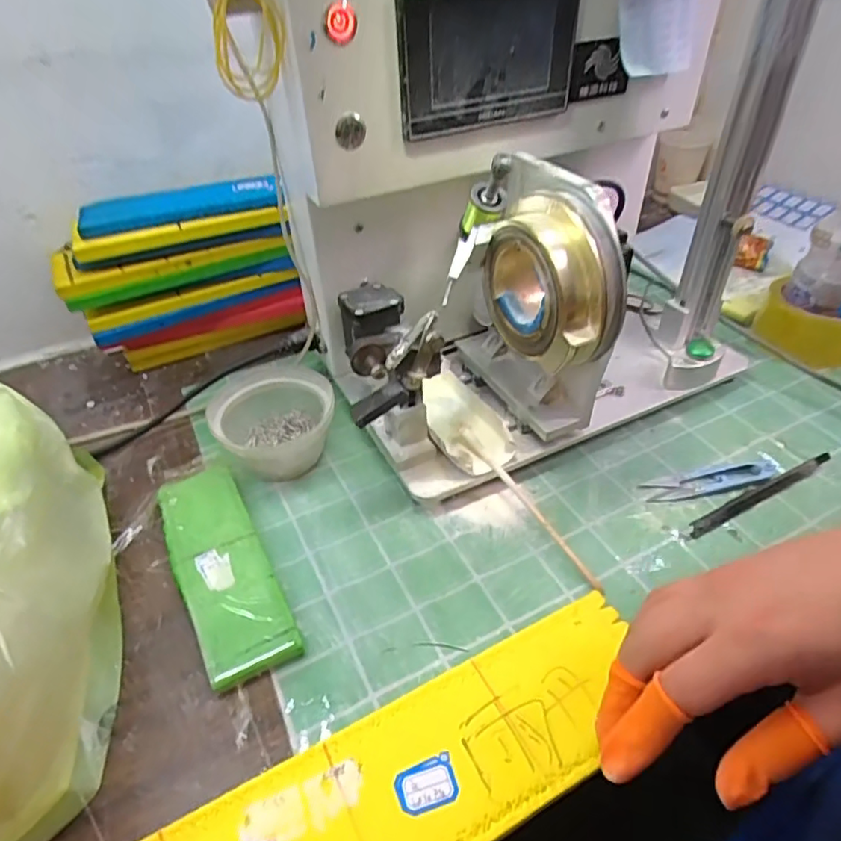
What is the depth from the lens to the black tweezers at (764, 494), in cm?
44.5
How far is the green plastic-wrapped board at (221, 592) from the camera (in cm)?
40.9
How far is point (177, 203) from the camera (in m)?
0.545
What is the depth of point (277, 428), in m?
0.459
